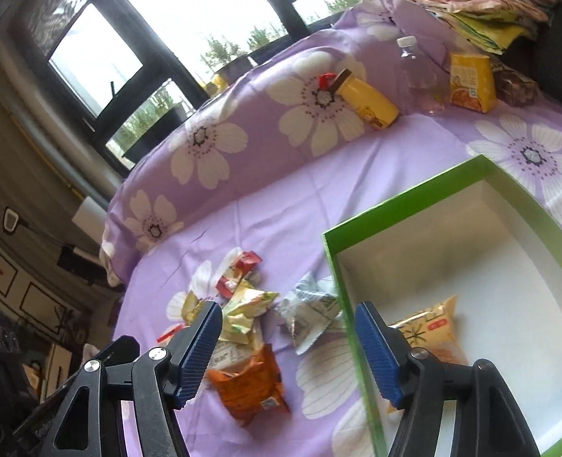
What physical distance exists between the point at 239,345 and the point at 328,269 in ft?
0.474

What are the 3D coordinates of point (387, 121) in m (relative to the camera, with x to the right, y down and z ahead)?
(0.203, -0.209, 0.410)

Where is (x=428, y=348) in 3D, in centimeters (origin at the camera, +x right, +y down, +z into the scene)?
(11.5, 9.2, 14.8)

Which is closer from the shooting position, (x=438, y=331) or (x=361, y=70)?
(x=438, y=331)

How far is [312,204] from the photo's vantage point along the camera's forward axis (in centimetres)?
38.7

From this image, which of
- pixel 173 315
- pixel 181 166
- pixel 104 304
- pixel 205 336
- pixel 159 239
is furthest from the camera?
pixel 104 304

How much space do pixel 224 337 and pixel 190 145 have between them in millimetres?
456

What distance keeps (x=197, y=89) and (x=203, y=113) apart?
0.614 m

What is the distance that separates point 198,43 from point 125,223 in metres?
0.949

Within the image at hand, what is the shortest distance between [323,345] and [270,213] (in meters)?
0.260

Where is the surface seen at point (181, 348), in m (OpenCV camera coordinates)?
(-0.037, 0.044, 0.078)

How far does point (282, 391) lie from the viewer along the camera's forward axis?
0.669 feet

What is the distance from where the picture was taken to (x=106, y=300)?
5.533ft

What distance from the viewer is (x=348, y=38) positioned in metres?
0.417

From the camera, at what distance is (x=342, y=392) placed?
0.619ft

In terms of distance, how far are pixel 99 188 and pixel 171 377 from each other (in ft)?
4.843

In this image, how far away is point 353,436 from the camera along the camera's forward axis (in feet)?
0.485

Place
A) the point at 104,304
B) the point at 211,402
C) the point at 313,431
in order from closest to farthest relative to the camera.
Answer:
the point at 313,431 → the point at 211,402 → the point at 104,304

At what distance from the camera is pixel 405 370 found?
0.208ft

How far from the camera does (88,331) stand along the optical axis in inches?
62.85

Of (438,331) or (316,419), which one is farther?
(316,419)

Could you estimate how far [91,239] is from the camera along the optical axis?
110.5cm

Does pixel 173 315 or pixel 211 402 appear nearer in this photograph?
pixel 211 402
